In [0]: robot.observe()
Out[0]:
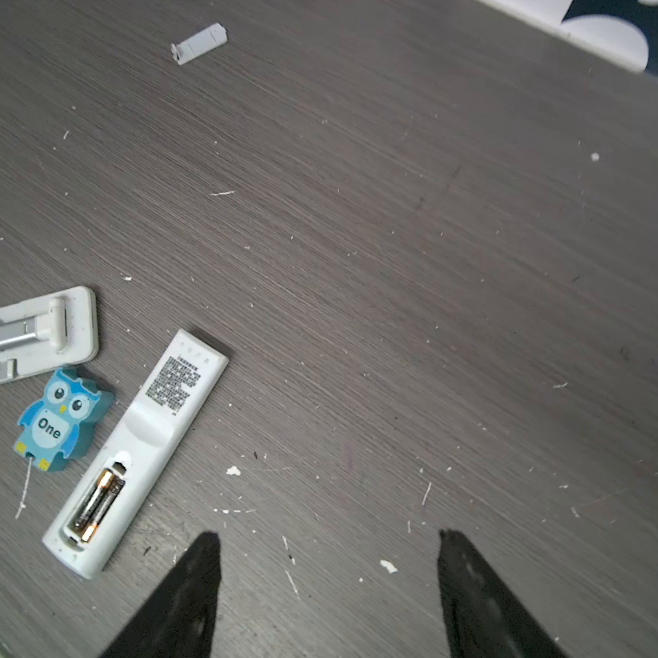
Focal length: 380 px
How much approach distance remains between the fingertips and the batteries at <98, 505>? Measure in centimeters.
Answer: 14.5
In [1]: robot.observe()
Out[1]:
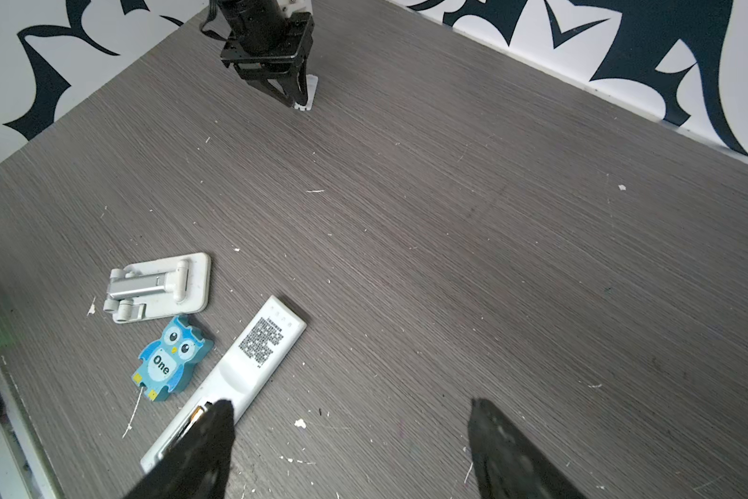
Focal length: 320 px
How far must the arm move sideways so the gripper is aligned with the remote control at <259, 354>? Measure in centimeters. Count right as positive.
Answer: -9.0
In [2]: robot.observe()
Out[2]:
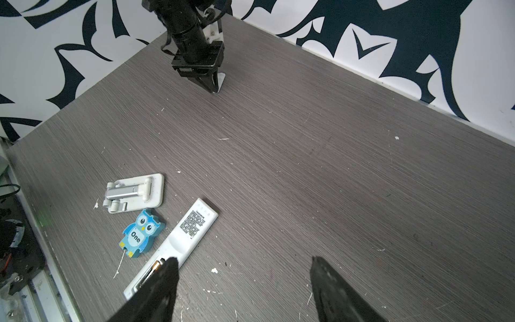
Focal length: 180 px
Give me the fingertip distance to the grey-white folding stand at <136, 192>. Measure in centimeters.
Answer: 33.0
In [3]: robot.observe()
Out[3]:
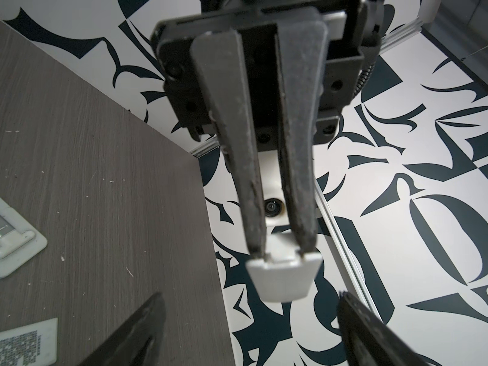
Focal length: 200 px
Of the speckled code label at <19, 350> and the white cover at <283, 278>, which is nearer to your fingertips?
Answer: white cover
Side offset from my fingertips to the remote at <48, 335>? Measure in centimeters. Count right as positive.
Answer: -26.0
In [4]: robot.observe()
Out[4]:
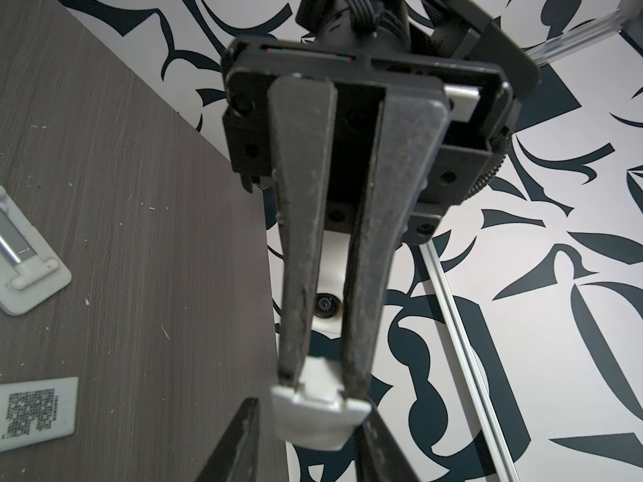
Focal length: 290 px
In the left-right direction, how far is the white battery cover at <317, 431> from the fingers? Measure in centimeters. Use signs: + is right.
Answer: 0.3
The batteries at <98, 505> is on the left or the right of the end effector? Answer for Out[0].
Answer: left
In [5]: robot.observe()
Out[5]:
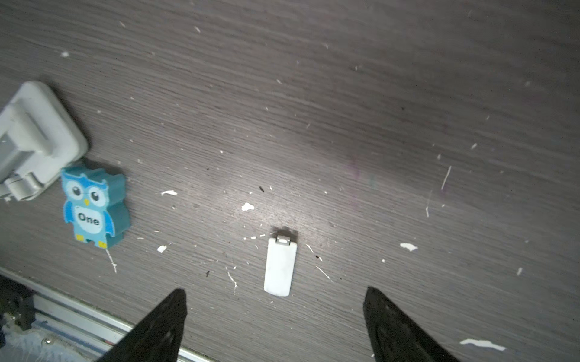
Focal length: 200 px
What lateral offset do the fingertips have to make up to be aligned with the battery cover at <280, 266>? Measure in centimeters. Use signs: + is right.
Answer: 0.5
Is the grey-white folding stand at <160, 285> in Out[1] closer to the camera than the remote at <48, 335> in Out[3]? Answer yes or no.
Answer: No.
